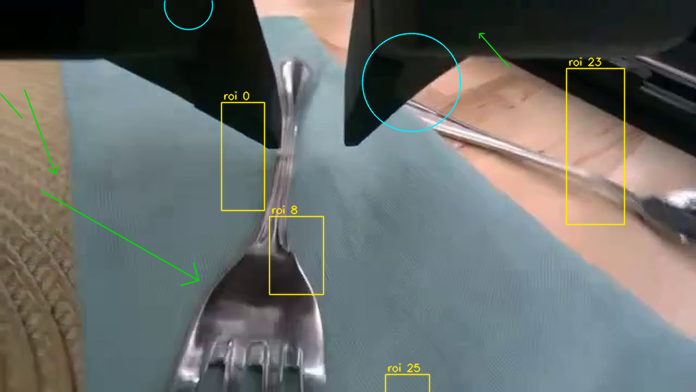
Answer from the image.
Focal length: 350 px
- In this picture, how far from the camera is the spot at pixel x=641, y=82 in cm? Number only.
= 21.5
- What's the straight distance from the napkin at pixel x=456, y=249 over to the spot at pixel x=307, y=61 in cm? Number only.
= 11.2
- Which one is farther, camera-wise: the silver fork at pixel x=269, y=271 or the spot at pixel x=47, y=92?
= spot at pixel x=47, y=92
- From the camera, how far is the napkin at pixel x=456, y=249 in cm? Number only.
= 10.8
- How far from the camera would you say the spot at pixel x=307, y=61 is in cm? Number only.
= 16.8
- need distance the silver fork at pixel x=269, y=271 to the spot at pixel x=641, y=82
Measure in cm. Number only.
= 25.4
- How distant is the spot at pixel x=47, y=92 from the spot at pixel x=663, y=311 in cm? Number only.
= 21.4
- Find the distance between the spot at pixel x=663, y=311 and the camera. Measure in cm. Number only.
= 10.9
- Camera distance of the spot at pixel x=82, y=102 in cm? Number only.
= 11.8
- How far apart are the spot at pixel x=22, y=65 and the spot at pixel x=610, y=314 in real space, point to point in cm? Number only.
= 21.5
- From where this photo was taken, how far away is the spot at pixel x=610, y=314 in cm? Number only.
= 10.3
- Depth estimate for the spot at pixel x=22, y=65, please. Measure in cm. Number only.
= 12.9
